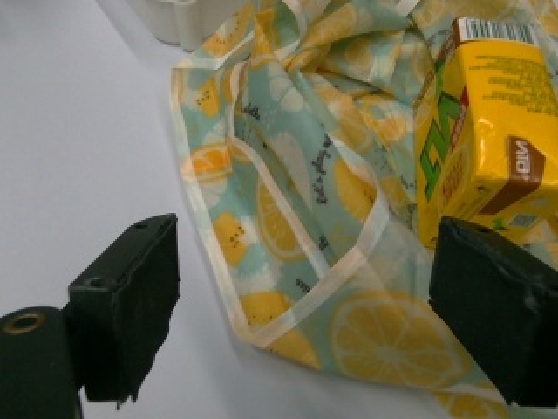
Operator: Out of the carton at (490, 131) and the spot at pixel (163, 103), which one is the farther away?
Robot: It would be the spot at pixel (163, 103).
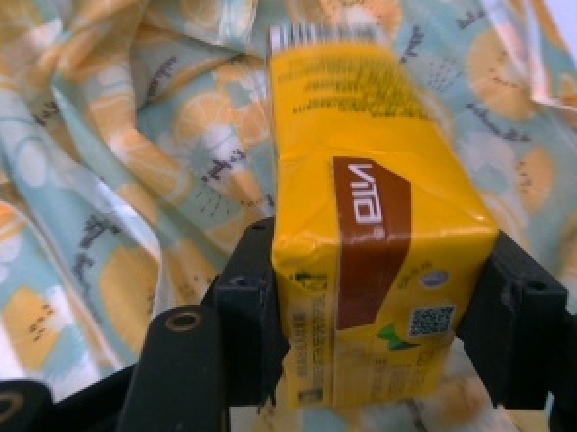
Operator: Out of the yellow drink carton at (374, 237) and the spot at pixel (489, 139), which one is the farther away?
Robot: It would be the spot at pixel (489, 139).
